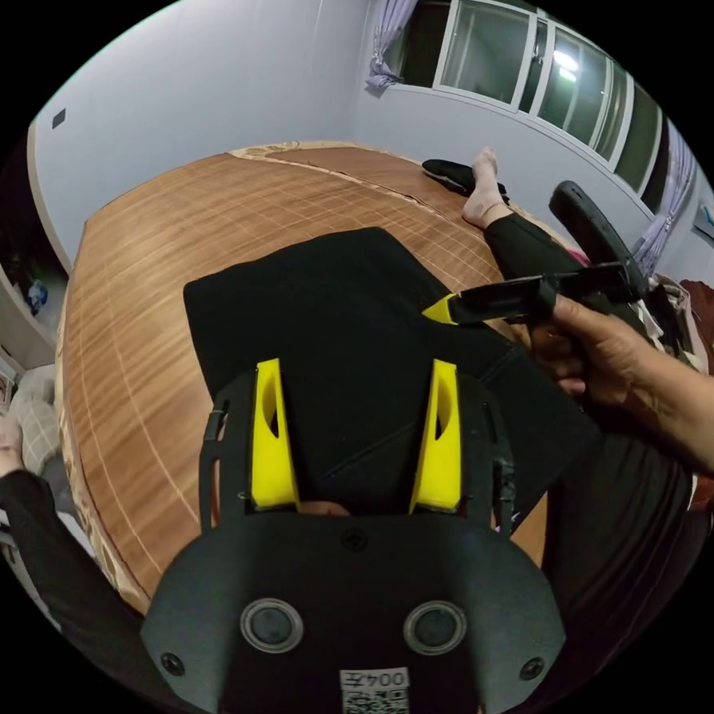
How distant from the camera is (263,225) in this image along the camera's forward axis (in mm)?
409

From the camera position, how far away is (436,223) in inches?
20.42

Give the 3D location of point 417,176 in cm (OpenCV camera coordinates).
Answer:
(28.0, -84.5, 83.1)

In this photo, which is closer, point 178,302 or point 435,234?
point 178,302

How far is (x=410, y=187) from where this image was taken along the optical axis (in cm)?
68.1

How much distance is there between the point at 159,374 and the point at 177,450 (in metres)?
0.101

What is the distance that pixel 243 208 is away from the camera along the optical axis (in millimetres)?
450

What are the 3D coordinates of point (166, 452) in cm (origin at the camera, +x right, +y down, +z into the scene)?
(-19.8, 9.7, 16.9)

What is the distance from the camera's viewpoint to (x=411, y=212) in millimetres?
534

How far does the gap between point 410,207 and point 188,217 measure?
0.606 meters

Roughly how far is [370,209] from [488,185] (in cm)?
42.4

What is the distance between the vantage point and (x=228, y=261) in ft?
1.095

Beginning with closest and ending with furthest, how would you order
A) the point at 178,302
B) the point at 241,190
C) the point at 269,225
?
the point at 178,302
the point at 269,225
the point at 241,190

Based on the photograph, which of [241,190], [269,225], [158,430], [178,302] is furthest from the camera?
[241,190]

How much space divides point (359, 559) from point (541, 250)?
60.2 cm

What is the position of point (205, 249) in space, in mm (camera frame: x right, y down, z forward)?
(-291, -209, 348)

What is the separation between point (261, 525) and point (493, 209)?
2.622 ft

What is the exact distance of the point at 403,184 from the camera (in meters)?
0.697

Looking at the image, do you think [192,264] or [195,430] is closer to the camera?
[195,430]

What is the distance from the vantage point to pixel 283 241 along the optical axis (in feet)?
1.248

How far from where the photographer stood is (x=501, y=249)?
0.457m

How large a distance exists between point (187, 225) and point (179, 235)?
4.6 cm
